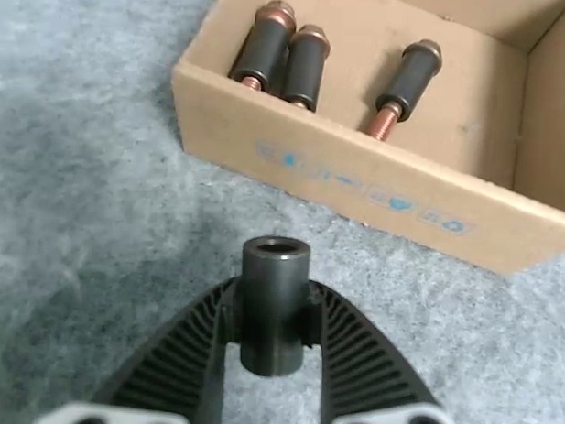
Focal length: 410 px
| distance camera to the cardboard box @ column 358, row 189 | 6.1 in. |
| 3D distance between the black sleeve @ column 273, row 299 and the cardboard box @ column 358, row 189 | 2.5 in. |
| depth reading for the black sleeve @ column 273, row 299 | 4.4 in. |
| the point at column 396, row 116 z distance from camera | 7.5 in. |
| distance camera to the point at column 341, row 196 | 6.5 in. |
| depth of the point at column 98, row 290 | 6.0 in. |
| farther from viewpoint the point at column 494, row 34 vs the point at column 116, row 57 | The point at column 494, row 34. |
